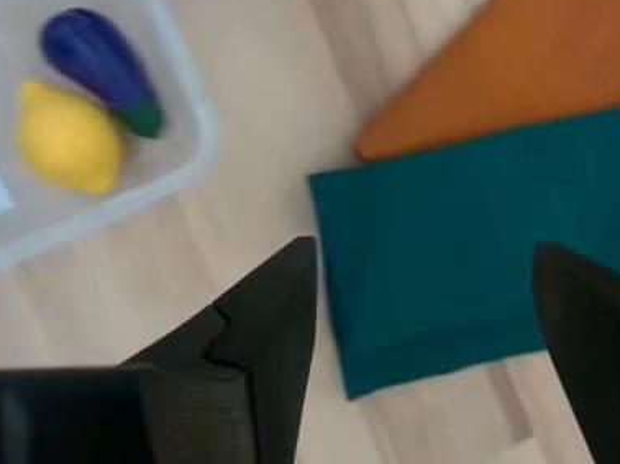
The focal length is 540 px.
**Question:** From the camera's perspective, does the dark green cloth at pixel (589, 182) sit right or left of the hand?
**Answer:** right

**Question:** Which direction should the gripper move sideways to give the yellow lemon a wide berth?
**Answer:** right

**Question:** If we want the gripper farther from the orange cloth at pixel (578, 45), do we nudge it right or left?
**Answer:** left

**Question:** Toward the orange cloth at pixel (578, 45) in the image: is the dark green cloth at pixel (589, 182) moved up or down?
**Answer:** up

